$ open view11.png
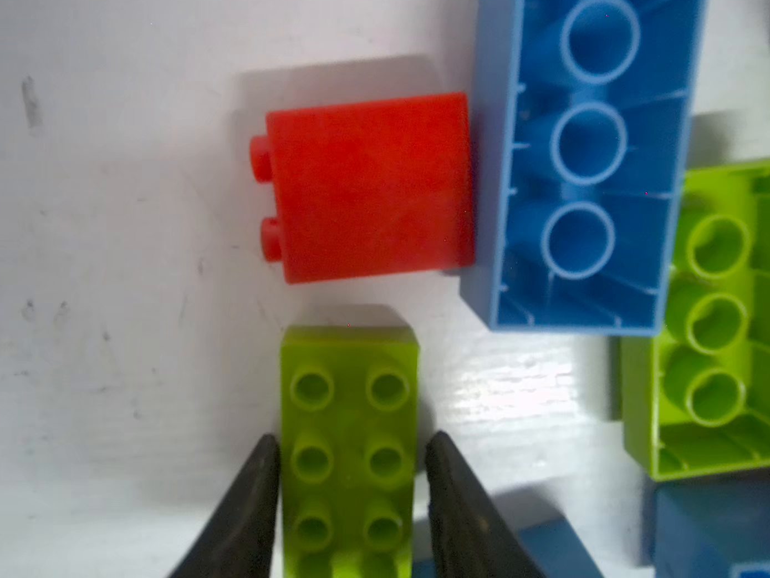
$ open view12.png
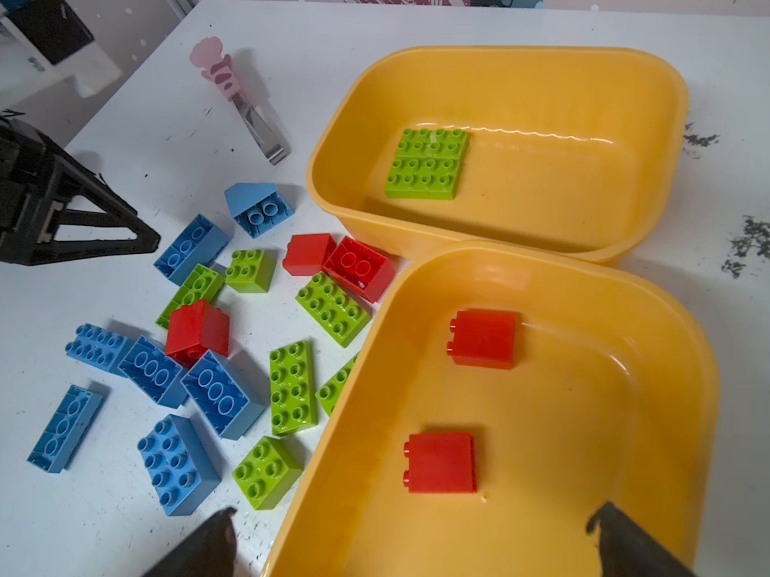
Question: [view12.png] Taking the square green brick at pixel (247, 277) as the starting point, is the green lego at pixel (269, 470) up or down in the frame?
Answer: Down

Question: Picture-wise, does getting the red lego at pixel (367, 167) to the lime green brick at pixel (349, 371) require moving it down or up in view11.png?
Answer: Down

